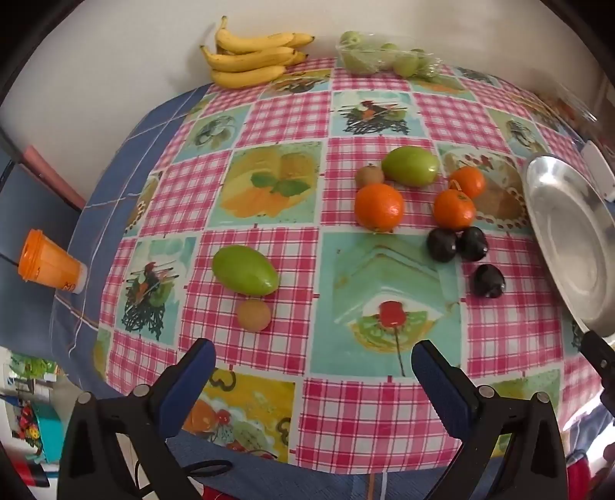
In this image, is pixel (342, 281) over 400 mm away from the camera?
no
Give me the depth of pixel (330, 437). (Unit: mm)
138 mm
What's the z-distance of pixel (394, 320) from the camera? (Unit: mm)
163 mm
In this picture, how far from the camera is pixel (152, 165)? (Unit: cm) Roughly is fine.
31 cm
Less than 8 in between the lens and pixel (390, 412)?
yes
